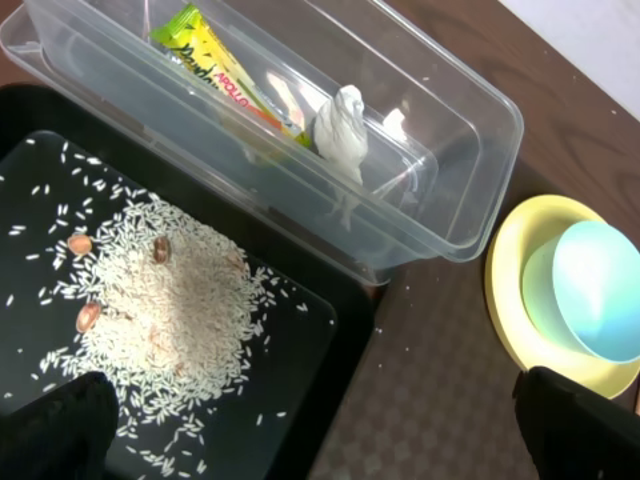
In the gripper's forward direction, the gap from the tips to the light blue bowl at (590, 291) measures 27.5 cm.
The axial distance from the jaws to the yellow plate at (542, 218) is 32.2 cm.
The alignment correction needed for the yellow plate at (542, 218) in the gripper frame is 22.4 cm to the right and 9.1 cm down.
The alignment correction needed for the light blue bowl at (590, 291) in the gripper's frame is 26.0 cm to the right and 14.6 cm down.
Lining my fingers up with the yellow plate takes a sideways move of 22.4 cm to the right.
